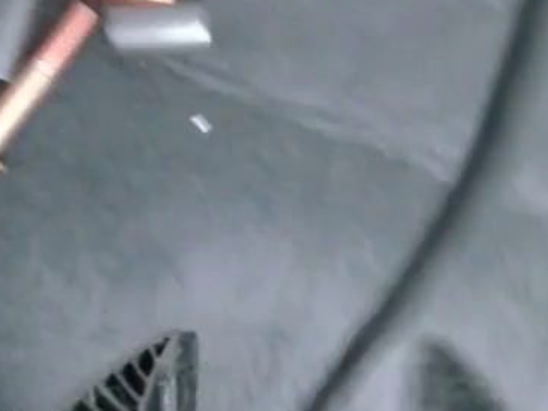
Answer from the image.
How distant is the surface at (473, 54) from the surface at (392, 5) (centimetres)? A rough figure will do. 4 centimetres
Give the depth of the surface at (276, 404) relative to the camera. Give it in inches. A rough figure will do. 11 inches
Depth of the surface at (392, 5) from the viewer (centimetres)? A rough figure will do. 28 centimetres
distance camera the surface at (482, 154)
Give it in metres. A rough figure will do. 0.29 metres
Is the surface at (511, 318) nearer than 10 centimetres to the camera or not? no
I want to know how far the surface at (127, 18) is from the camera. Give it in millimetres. 265 millimetres
